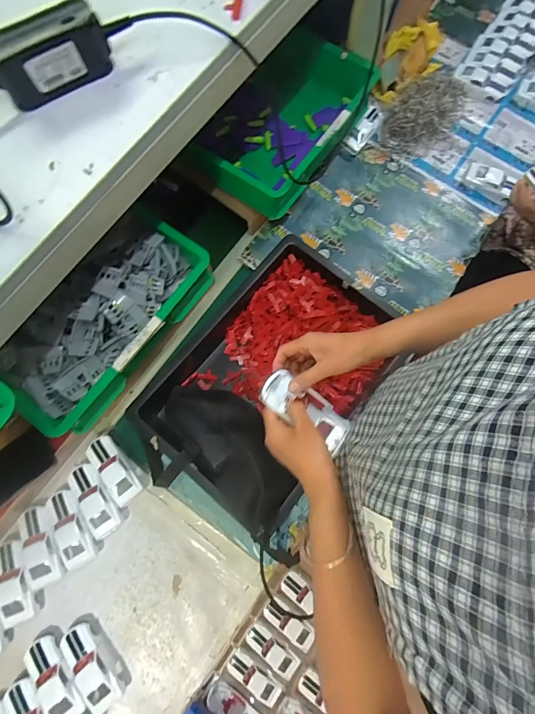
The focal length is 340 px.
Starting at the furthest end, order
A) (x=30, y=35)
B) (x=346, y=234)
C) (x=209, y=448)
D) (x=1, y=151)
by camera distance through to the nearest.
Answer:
(x=346, y=234) → (x=209, y=448) → (x=1, y=151) → (x=30, y=35)

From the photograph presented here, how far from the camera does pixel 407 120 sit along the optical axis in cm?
77.1

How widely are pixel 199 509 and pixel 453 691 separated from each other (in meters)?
0.525

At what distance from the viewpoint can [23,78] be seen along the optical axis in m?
0.349

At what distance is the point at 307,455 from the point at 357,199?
2.056 feet

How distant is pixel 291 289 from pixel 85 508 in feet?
1.805

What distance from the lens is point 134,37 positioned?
37.3cm

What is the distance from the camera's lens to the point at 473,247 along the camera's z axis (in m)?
0.747

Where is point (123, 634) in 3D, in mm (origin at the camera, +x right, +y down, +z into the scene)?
(-246, 475, 581)

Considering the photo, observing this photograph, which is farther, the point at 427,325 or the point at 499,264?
the point at 499,264

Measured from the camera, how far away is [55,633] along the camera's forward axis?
0.571 meters

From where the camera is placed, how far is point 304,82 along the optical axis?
0.744 metres

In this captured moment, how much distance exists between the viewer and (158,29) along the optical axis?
0.371 meters

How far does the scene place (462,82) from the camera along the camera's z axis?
820mm

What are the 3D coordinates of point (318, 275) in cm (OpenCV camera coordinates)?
(10.1, -16.3, 67.3)

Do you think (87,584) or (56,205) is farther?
(87,584)

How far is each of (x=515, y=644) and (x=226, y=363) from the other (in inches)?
22.65

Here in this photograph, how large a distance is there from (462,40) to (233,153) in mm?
722

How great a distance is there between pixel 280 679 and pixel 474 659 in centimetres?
85.6

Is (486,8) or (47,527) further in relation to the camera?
(486,8)

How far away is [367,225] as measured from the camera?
0.768 m

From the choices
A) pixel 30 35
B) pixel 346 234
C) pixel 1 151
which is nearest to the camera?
pixel 30 35

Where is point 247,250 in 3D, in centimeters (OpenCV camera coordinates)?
(-4.3, -22.8, 72.6)
